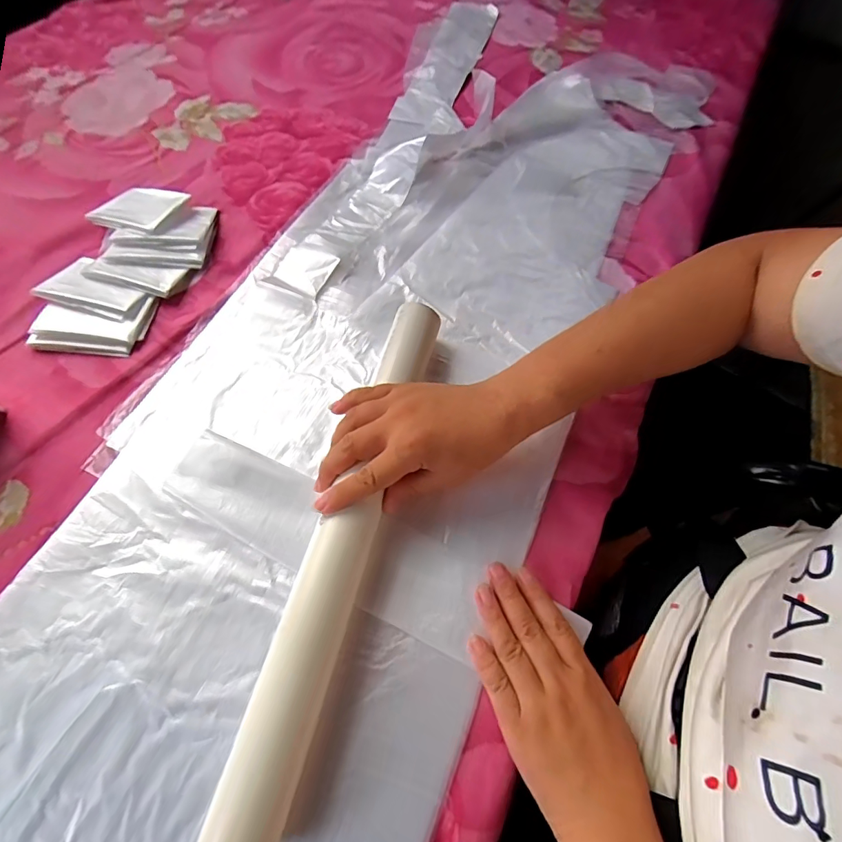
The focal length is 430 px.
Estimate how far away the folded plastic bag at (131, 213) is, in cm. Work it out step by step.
Edge pixels: (86, 218), (189, 195)
Physical size: about 10.5 cm
Size in the image = sqrt((189 - 86)^2 + (218 - 195)^2) = 106 px
Distance = focal length * physical size / size in the image = 430 * 10.5 / 106 = 42.6 cm
